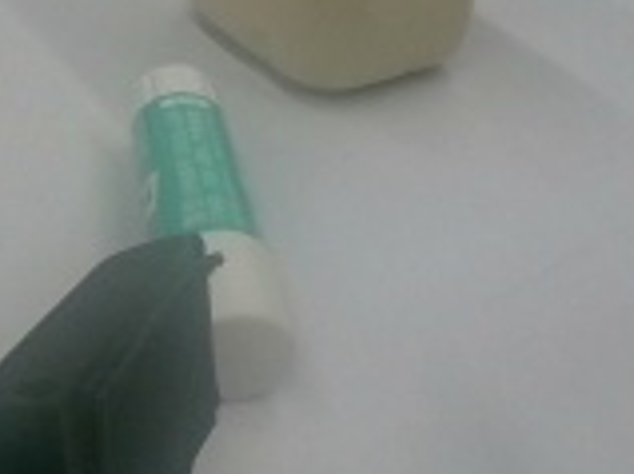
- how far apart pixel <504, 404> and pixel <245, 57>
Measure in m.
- 0.157 m
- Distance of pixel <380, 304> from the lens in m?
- 0.213 m
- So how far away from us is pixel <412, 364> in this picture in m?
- 0.198 m
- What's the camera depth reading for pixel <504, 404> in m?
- 0.193 m
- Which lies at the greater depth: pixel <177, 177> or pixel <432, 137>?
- pixel <432, 137>
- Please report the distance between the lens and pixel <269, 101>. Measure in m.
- 0.279 m
